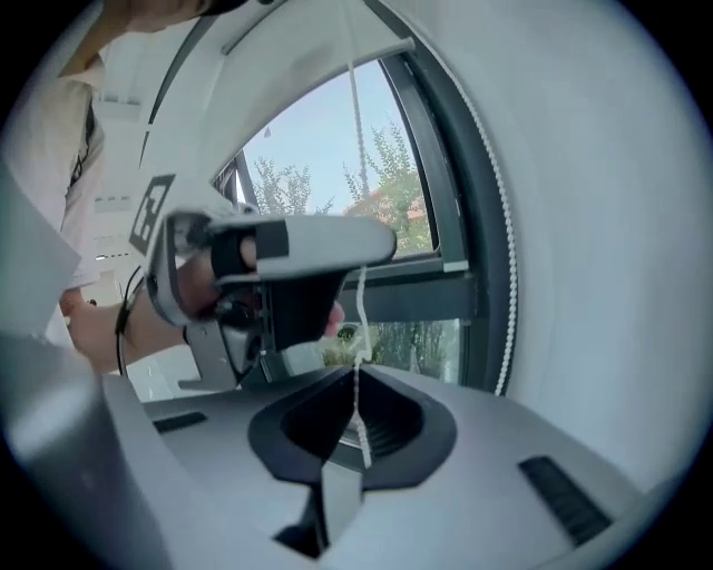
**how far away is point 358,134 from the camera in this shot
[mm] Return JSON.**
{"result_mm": 391}

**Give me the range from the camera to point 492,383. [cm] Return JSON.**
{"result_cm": 16.2}

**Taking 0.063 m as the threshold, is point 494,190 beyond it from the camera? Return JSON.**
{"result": true}

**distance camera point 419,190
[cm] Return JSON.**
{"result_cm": 38.5}

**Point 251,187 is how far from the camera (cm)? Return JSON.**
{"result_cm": 58.0}

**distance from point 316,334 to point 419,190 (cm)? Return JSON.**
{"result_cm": 42.2}

